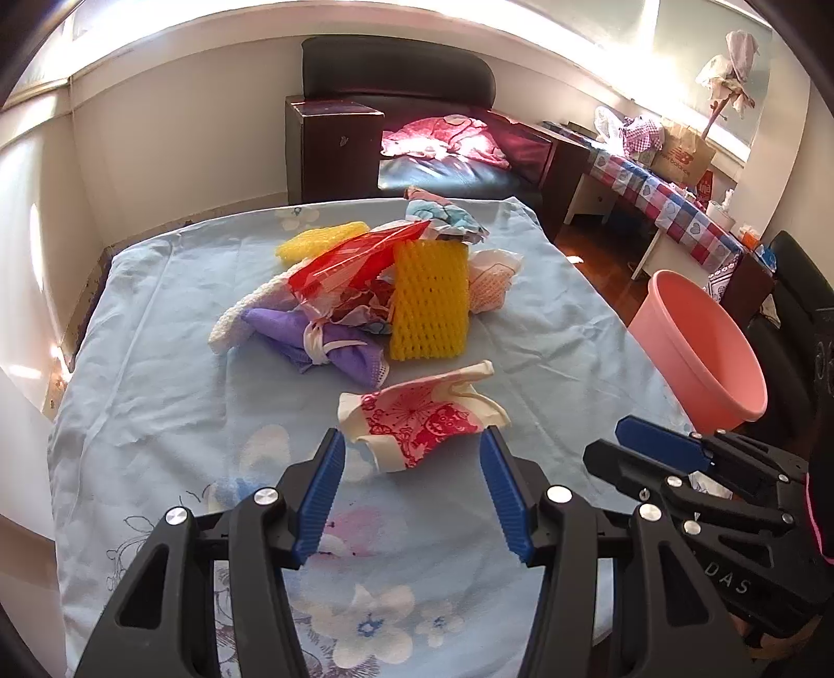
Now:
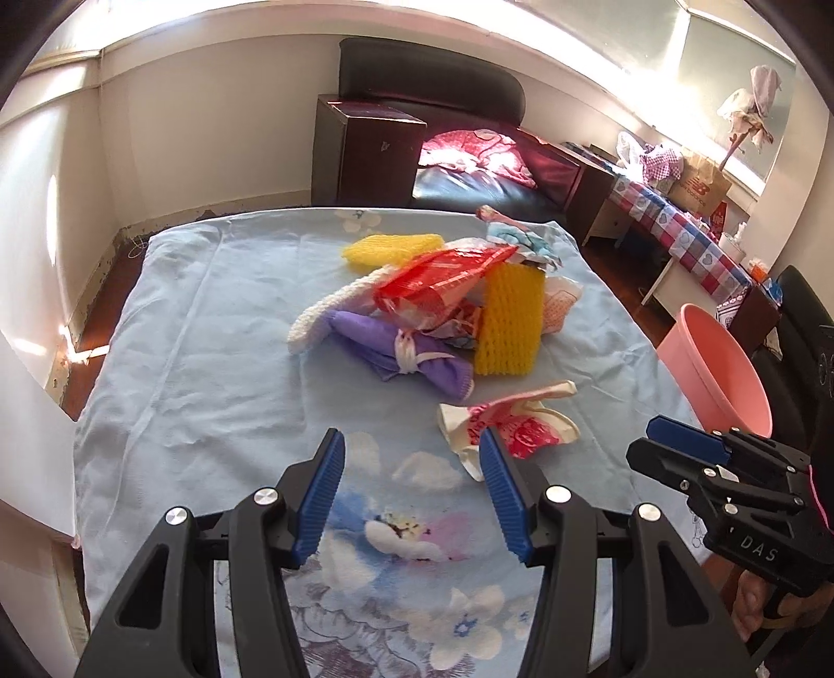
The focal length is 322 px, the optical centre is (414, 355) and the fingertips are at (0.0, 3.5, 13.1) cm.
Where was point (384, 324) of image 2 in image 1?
[296, 317]
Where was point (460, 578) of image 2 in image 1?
[365, 574]
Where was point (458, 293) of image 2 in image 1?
[342, 277]
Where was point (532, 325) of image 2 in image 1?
[455, 302]
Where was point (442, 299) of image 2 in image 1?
[324, 285]
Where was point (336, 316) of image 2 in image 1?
[249, 314]
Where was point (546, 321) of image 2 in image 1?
[479, 298]
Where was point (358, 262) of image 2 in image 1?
[287, 258]
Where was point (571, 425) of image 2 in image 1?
[498, 411]
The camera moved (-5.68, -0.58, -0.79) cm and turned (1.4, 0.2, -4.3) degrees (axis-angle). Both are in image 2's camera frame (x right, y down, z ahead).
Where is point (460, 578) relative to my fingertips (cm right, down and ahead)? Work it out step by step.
Same point in image 1: (365, 574)
Lens distortion: too large to triangulate
Depth by eye ≈ 13.6 cm
Right of the camera ≈ 2.4 cm
Down from the camera ≈ 11.5 cm
Offset = (right, down, depth) - fingertips = (2.4, 11.5, 13.6) - (0.0, 3.5, 13.1) = (2.4, 8.0, 0.5) cm
Would the fingertips close on that exact spot? no
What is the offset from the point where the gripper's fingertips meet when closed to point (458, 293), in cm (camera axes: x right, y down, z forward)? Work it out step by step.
Same point in image 1: (342, 277)
Lens distortion: small
Corrected for the turn = (342, 277) rotated by (-1.4, -0.2, 4.3) degrees = (347, 280)
Shift in x = 347 - 458 = -111 px
Pixels from centre = 347 - 414 = -67 px
Depth = (focal length × move right - pixels from centre × move ahead) / shift = (322 × (-5.68) - (-67) × (-0.79)) / (-111) = (-1828.96 - 52.93) / (-111) = -1881.89 / (-111) = 17.0 cm
Right of the camera = (x - centre x) × depth / focal length = (458 - 414) × 17.0 / 322 = 2.3 cm
Down from the camera = (y - centre y) × depth / focal length = (293 - 355) × 17.0 / 322 = -3.3 cm
Offset = (right, down, depth) - fingertips = (2.3, -3.3, 17.0) - (0.0, 3.5, 13.1) = (2.3, -6.8, 3.9) cm
Would the fingertips close on that exact spot? no
